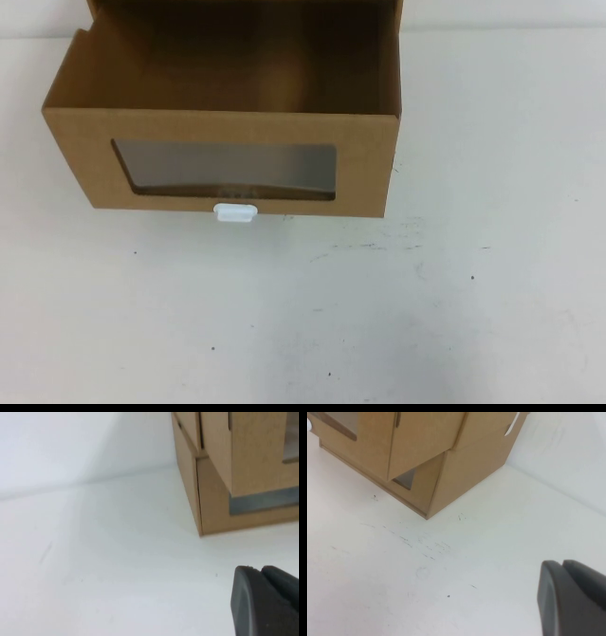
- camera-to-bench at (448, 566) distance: 45 cm
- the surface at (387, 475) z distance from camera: 31 cm
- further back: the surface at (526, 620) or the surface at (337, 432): the surface at (526, 620)
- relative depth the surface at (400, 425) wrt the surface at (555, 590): 19 cm
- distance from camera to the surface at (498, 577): 46 cm
